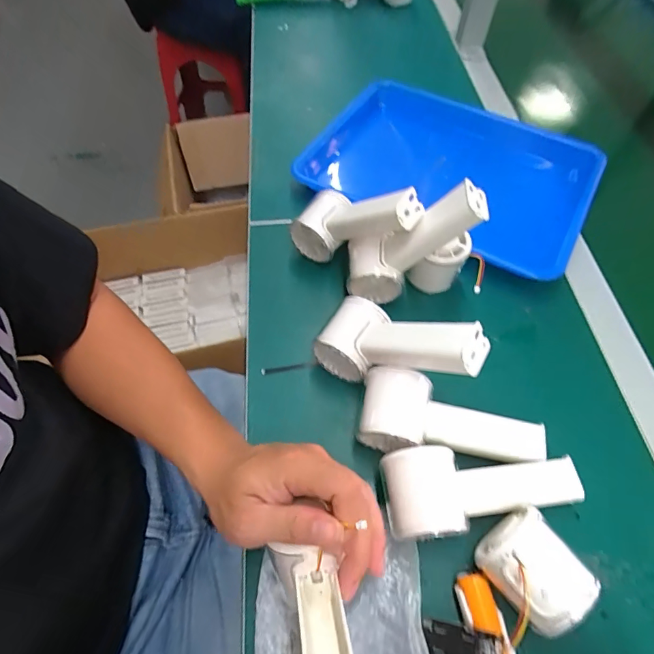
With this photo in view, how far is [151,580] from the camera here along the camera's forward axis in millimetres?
427

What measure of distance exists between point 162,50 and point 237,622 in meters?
1.774

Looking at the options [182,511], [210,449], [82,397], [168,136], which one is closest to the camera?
[210,449]

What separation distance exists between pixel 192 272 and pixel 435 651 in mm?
943

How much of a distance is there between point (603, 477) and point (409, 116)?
0.540m

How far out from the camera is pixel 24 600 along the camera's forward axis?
0.266 meters

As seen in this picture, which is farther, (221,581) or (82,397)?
(221,581)

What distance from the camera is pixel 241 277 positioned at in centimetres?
105.4

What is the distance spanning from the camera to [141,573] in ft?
1.351

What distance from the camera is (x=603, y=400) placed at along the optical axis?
393mm

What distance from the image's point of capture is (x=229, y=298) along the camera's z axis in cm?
105.3

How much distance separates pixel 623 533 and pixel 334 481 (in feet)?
0.838

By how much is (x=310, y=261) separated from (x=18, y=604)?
0.373 metres

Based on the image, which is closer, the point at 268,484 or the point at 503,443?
the point at 268,484

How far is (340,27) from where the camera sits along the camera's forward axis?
2.686 feet

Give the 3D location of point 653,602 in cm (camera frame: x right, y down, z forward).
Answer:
(24.0, 20.2, 30.7)

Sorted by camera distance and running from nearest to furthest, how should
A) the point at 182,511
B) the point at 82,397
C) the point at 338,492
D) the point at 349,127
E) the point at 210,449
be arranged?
the point at 338,492 < the point at 210,449 < the point at 82,397 < the point at 182,511 < the point at 349,127

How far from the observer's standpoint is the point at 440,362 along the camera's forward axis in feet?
0.996

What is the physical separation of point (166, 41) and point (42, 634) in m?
1.732

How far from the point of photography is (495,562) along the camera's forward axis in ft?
0.923

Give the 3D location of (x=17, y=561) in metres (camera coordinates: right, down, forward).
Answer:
(-0.196, 0.149, 0.265)

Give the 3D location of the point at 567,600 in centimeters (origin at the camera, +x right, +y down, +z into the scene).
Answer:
(15.4, 17.5, 26.7)

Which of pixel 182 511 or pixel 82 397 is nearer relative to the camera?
pixel 82 397
